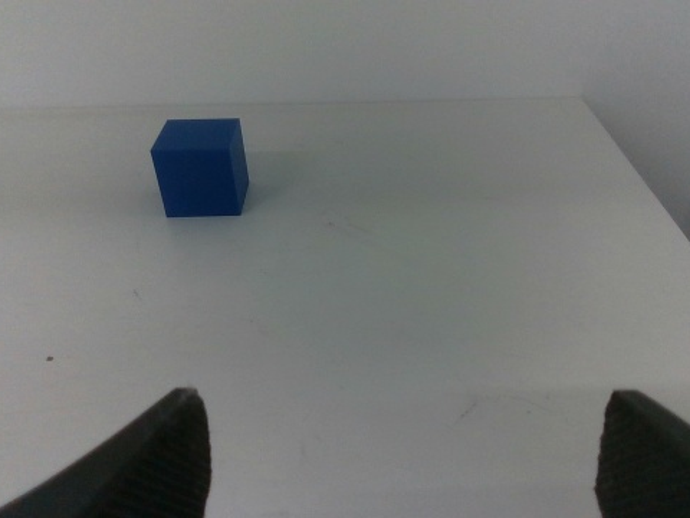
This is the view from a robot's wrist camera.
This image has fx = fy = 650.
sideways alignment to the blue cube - left by 12.2 centimeters
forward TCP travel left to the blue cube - 32.3 centimeters
